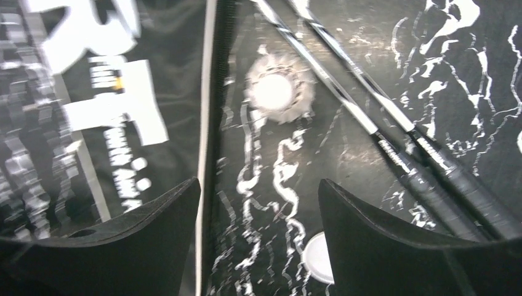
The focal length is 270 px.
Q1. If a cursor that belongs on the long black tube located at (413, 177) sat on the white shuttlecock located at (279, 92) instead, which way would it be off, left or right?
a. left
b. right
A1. a.

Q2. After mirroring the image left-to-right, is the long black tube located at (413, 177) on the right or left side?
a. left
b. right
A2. a.

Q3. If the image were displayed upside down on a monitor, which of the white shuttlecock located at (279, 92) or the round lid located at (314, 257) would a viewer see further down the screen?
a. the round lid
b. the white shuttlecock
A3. b.

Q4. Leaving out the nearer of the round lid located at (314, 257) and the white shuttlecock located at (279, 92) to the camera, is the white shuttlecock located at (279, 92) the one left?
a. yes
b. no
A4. b.

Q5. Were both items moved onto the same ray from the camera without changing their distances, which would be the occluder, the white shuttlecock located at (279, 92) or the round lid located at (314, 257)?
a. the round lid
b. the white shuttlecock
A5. b.

